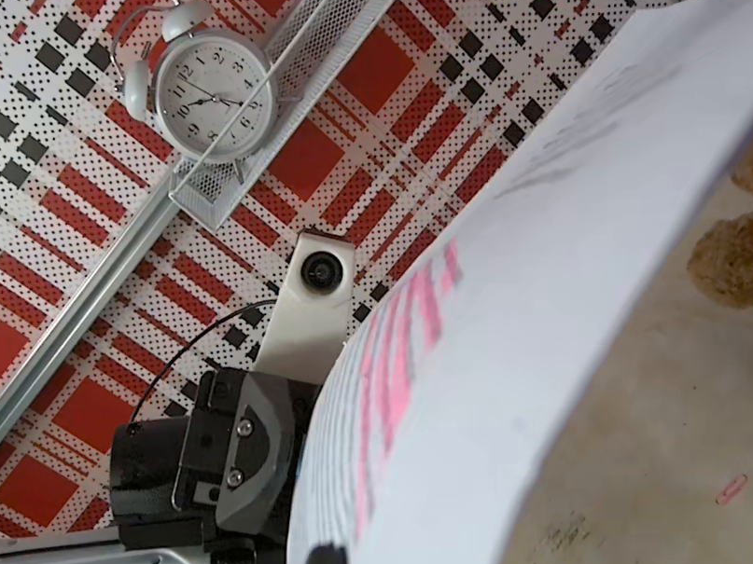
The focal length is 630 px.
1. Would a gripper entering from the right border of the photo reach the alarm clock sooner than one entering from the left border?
no
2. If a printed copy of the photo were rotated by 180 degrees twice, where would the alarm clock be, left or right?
left
